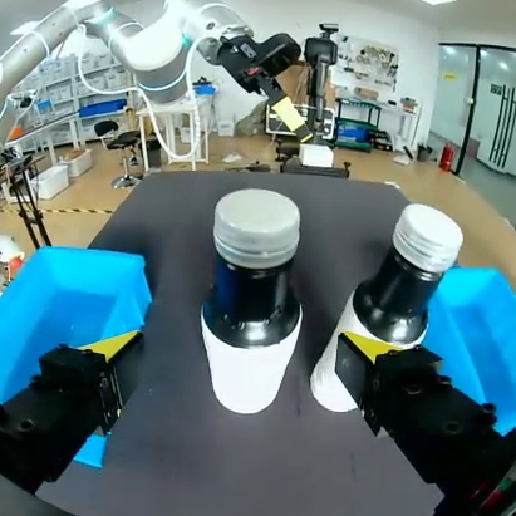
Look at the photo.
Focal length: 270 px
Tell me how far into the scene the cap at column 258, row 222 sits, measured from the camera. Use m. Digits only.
0.110
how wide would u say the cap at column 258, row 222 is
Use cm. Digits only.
3.7
